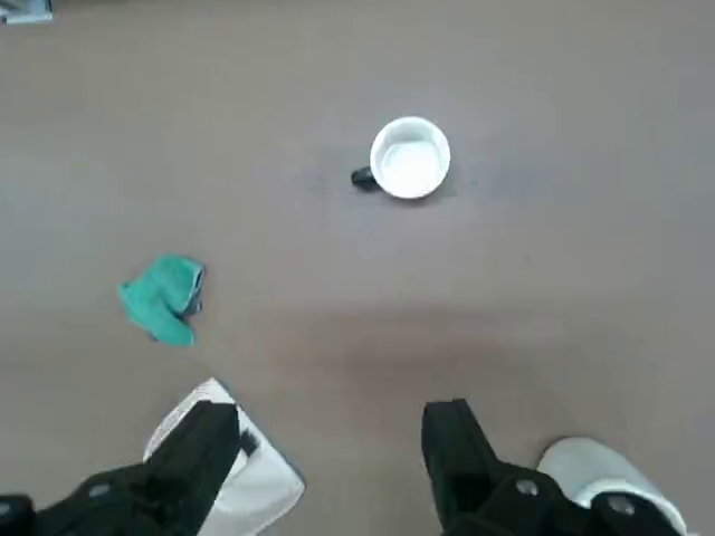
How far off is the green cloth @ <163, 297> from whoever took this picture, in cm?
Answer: 62.0 centimetres.
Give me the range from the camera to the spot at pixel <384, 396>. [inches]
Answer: 25.2 inches.
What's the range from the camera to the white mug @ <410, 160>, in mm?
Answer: 583 millimetres.
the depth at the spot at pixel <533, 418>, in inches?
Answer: 24.5 inches.
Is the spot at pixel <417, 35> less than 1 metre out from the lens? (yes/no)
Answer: Yes.
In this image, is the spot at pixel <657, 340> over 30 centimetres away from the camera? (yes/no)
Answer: Yes.
